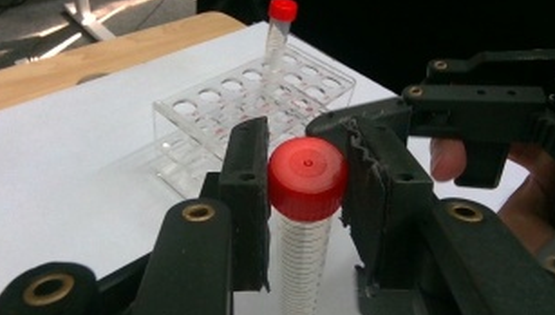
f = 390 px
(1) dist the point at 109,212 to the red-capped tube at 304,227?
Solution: Roughly 23.2 centimeters.
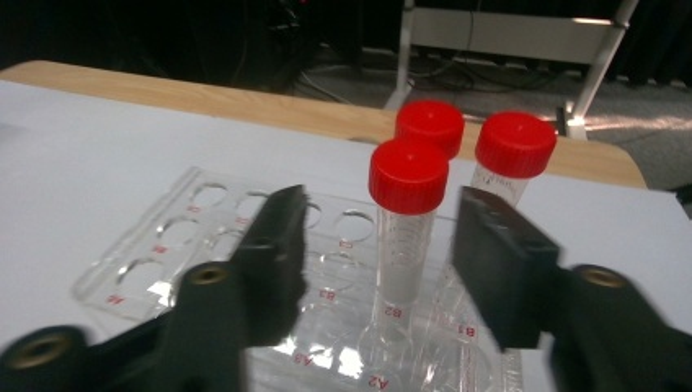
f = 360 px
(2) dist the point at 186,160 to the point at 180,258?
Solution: Roughly 18.7 centimeters.
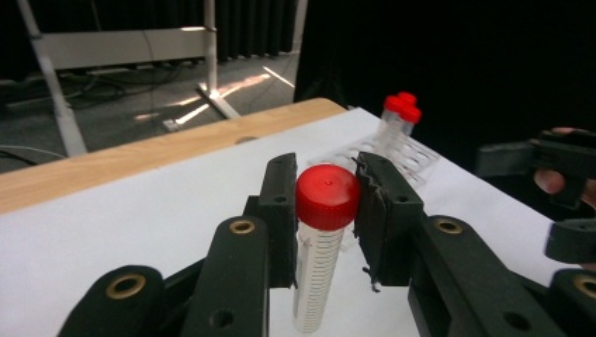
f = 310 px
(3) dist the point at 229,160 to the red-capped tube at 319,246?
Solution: Roughly 33.9 centimeters.
